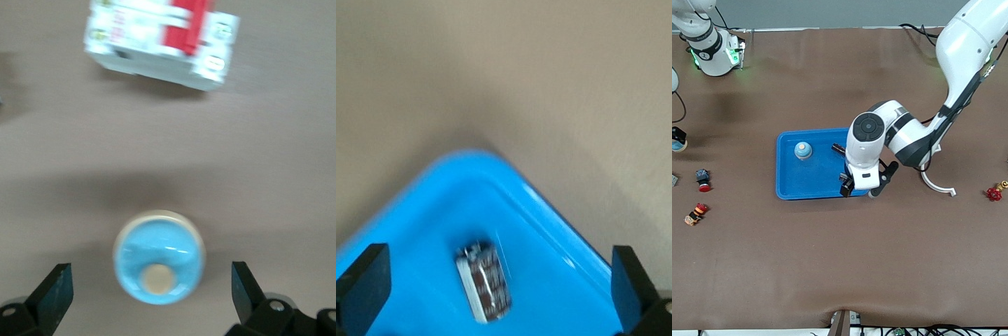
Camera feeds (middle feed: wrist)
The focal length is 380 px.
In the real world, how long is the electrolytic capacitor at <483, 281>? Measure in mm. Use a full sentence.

Measured along its longest side, the electrolytic capacitor at <483, 281> is about 55 millimetres.

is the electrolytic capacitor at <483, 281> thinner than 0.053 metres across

Yes.

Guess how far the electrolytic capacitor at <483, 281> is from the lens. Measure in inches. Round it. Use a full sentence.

Seen from the camera, the electrolytic capacitor at <483, 281> lies at a depth of 10 inches.

